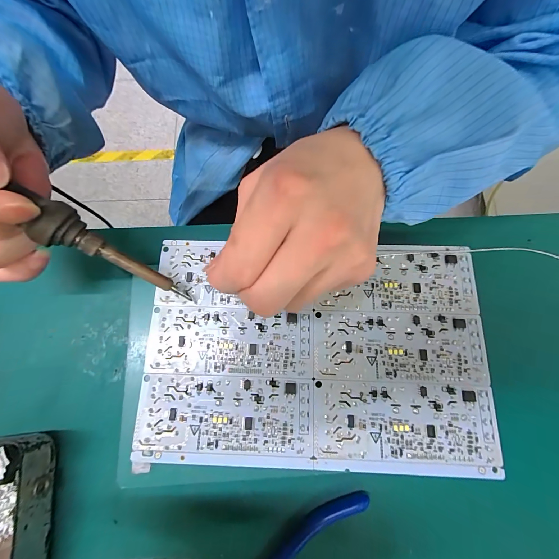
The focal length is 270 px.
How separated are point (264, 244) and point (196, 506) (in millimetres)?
174

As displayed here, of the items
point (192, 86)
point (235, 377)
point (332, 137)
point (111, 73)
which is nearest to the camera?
point (332, 137)

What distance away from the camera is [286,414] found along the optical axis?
15.7 centimetres

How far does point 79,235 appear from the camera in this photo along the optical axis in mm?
136

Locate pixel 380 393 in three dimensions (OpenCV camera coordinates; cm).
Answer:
(6.0, 6.8, 15.9)

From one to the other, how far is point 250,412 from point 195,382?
0.04 m

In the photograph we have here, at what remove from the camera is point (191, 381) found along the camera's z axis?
0.535ft

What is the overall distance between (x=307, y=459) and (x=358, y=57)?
0.31m

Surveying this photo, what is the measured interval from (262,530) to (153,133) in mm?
1283

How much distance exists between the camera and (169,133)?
1118 mm

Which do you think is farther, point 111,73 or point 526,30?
point 111,73

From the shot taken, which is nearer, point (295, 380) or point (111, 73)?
point (295, 380)

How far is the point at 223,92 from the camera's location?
0.776 feet

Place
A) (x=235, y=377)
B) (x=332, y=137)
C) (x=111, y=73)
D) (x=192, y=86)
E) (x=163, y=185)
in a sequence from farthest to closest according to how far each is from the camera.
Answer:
(x=163, y=185)
(x=111, y=73)
(x=192, y=86)
(x=235, y=377)
(x=332, y=137)

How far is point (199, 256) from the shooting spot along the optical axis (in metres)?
0.18

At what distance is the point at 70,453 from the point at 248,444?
12.4cm

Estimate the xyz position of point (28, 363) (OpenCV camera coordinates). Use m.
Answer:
(-0.179, 0.060, 0.190)

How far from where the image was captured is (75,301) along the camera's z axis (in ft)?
0.67

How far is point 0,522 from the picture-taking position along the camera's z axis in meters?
0.16

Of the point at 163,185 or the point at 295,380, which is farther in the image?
the point at 163,185

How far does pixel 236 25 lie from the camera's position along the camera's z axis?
0.20m

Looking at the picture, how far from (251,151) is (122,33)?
0.538 ft

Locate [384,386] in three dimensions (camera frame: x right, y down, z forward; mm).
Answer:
(63, 64, 159)
